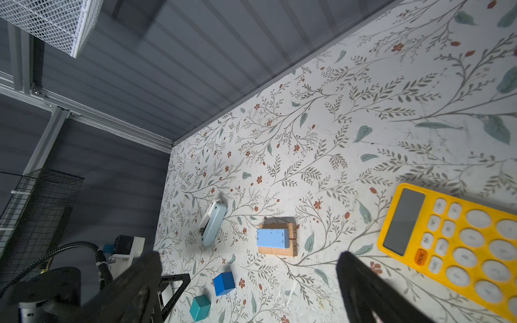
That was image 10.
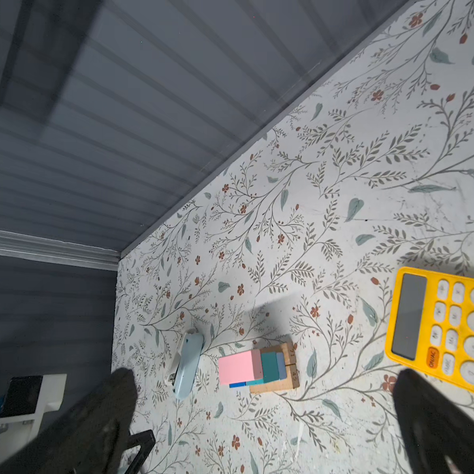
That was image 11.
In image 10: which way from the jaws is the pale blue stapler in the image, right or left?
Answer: left
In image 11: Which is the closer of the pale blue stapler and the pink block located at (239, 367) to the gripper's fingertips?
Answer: pink block
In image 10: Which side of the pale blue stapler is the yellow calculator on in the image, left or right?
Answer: right
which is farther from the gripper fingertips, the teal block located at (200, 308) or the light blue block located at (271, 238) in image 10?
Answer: teal block
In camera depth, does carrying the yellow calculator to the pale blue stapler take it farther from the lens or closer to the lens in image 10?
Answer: farther
